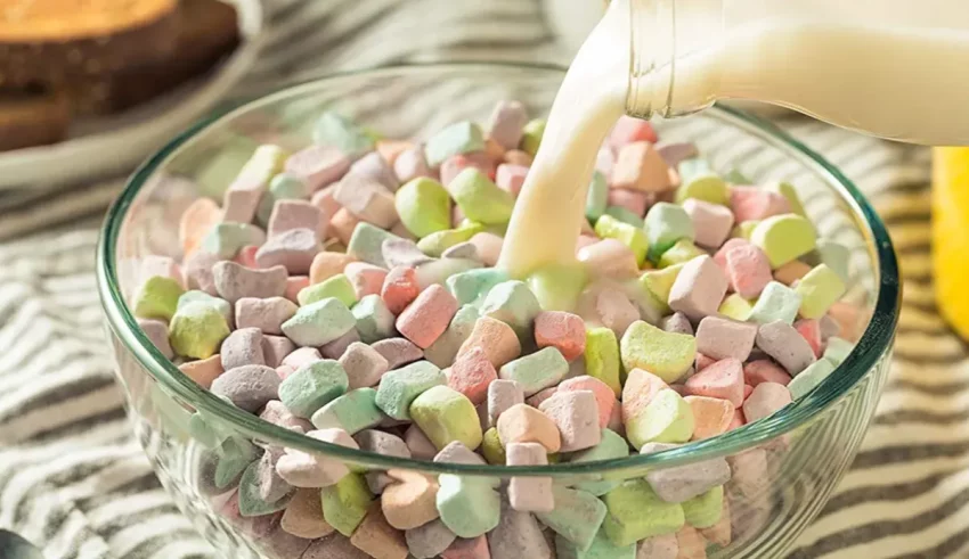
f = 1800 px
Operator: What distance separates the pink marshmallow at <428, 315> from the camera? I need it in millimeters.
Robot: Maybe 375 mm.
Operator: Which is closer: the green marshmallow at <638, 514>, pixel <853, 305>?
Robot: The green marshmallow at <638, 514> is closer.
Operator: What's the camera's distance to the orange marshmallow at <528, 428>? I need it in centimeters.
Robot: It's 34.4 cm away.
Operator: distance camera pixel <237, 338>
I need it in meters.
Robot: Pixel <237, 338> sits about 0.375 m away.
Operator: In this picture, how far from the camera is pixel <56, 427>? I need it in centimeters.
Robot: It's roughly 44.8 cm from the lens.
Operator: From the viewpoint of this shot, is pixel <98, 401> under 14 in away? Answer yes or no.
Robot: No
